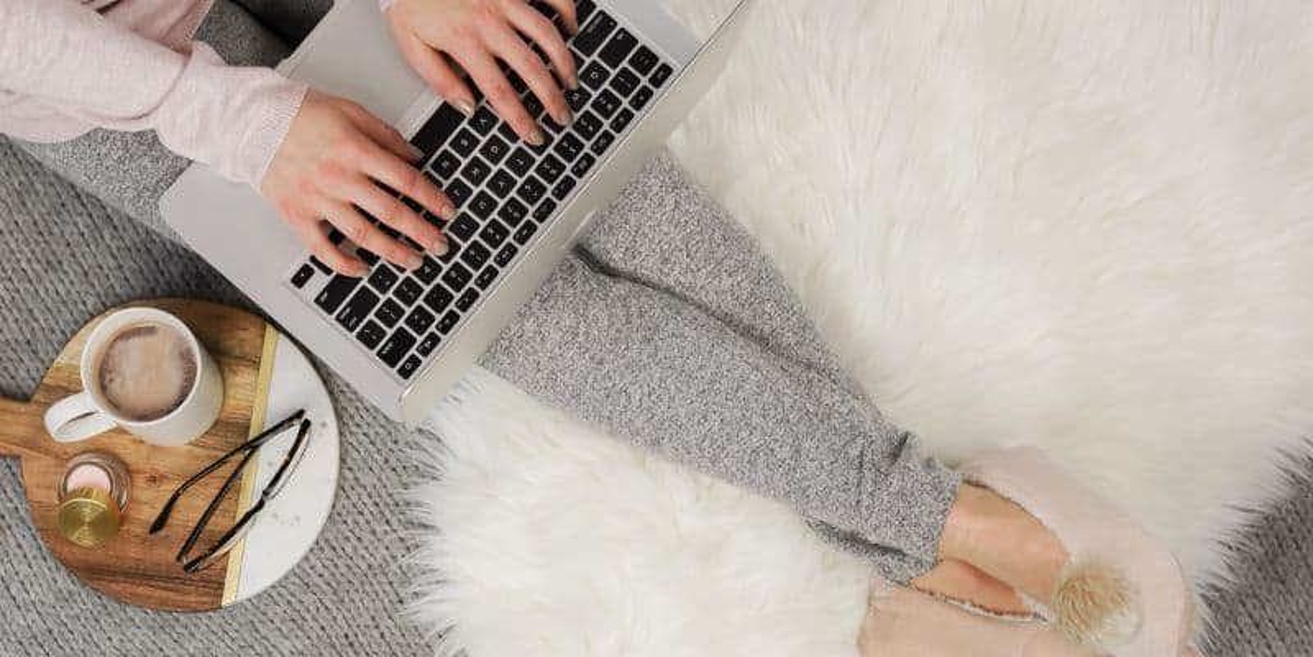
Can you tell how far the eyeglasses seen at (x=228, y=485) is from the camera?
102.7 cm
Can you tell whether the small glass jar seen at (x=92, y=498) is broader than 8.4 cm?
No
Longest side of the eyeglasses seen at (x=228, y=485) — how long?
13.5 cm
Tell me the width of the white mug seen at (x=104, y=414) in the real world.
9.0 cm
